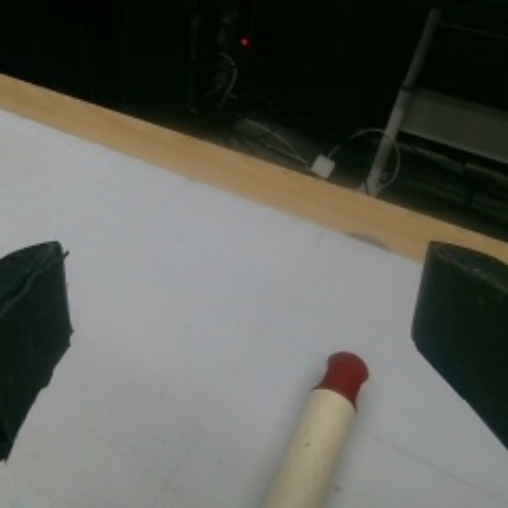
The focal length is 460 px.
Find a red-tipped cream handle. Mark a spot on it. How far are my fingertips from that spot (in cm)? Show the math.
Where the fingertips would meet: pixel (241, 280), depth: about 11.2 cm
Red-tipped cream handle: pixel (303, 479), depth: about 19.1 cm
Ahead = object depth - fingertip depth = 19.1 - 11.2 = 7.9 cm
Right of the fingertips: about 3.3 cm
Down from the fingertips: about 8.8 cm
Straight-line distance = sqrt(ahead^2 + right^2 + down^2) = sqrt(7.9^2 + 3.3^2 + 8.8^2) = 12.3 cm
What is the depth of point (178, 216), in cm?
35.2
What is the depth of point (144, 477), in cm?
20.6
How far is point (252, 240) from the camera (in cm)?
33.8
